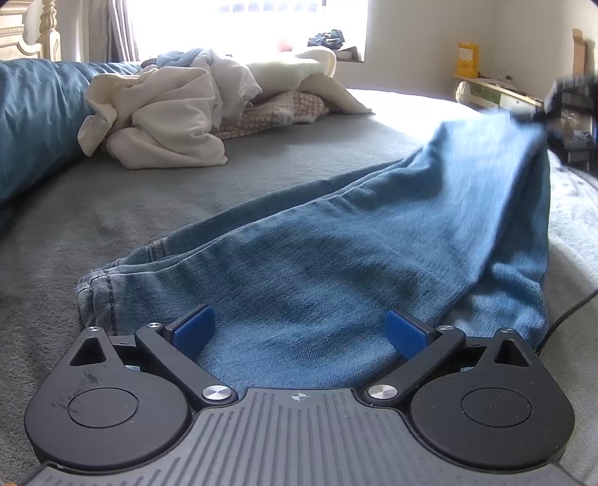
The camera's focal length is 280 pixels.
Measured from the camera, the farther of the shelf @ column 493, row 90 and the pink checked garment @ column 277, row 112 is the shelf.
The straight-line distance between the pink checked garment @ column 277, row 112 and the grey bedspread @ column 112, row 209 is 28.9 cm.
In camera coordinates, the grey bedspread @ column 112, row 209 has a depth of 25.6 cm.
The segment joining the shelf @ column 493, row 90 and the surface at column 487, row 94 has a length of 6.3 cm.
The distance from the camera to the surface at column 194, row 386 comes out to 6.3 cm.
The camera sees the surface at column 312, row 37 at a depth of 153.2 cm.
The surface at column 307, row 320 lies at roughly 14.9 cm from the camera.
